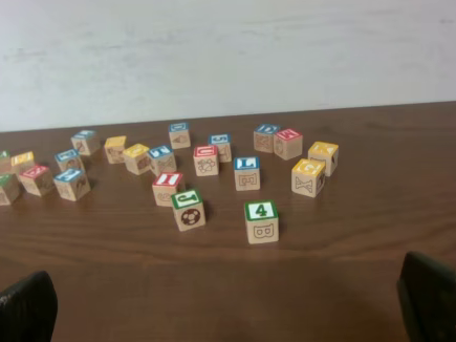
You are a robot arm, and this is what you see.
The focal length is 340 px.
Fingertips: closer than 700 millimetres to the pale block at (307, 185)? yes
